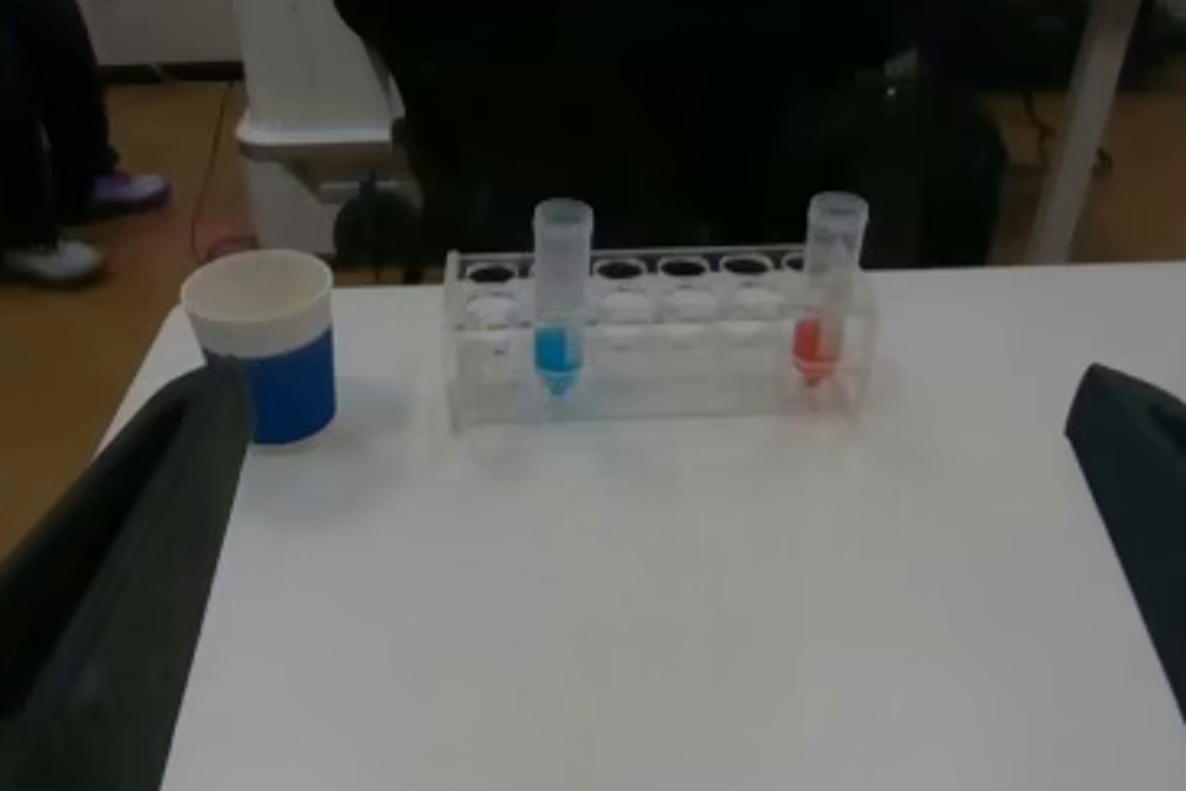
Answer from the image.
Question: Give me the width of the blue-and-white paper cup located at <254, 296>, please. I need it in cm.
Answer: 6.3 cm

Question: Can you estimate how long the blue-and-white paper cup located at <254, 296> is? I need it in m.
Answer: 0.104 m

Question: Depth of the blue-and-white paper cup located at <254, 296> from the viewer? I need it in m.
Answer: 0.562 m

